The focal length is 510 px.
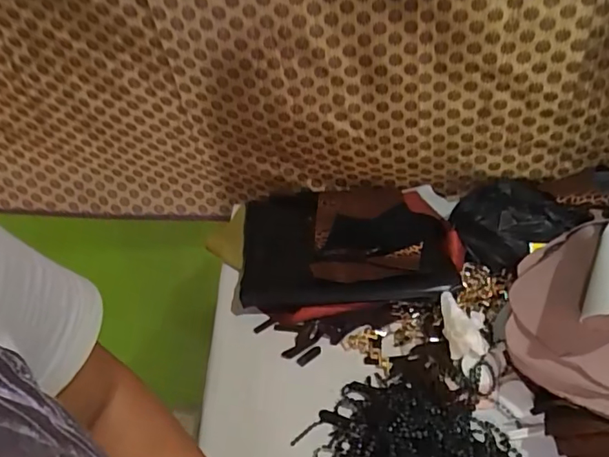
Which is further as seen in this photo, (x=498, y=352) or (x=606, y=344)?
(x=498, y=352)

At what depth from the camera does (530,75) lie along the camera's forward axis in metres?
0.60

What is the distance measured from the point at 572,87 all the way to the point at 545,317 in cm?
28.3

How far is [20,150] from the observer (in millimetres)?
776

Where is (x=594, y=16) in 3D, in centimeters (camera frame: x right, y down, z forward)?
(29.8, -21.9, 54.8)

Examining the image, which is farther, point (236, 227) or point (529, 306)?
point (236, 227)

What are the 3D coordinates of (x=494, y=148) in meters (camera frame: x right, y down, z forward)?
(0.251, -0.106, 0.696)

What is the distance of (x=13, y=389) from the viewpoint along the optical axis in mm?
185

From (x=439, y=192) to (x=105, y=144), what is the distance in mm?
508

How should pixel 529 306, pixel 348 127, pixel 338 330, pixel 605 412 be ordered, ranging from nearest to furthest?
1. pixel 605 412
2. pixel 529 306
3. pixel 338 330
4. pixel 348 127

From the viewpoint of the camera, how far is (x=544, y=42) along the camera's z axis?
57.6cm

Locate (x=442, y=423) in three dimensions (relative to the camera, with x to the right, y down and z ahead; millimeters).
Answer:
(125, 179, 480)

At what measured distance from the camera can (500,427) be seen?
50.4 centimetres

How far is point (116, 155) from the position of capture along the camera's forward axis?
2.546ft

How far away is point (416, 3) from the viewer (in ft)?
1.82

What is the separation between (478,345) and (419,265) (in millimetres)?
115

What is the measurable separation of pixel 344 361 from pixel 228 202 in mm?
378

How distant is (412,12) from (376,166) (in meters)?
0.23

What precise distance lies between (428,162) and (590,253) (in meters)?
0.27

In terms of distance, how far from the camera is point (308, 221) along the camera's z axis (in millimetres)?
682

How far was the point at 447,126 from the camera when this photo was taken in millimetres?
671

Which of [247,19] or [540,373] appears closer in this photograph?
[540,373]

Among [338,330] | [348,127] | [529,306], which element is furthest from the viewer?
[348,127]
